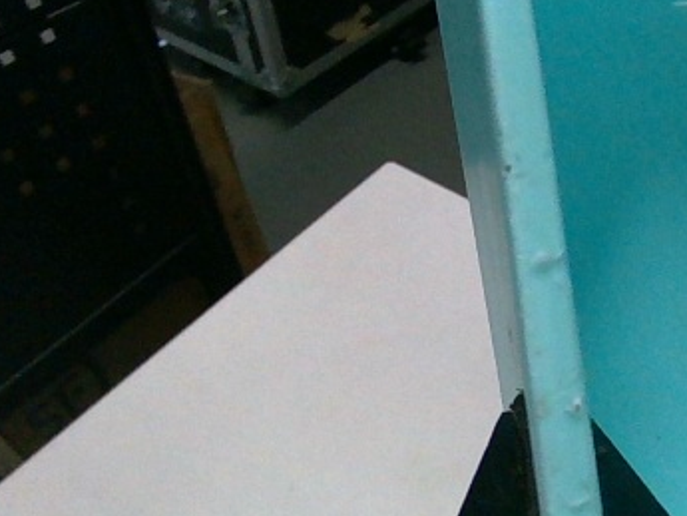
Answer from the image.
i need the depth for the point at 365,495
The point at 365,495 sits about 43.1 centimetres away.

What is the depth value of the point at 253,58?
The point at 253,58 sits about 157.5 centimetres away.

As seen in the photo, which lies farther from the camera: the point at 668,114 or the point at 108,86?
The point at 108,86 is farther.

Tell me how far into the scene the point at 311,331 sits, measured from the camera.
Around 51.5 centimetres.

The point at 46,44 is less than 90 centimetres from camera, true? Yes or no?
Yes

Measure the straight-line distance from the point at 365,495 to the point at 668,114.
31.7 centimetres

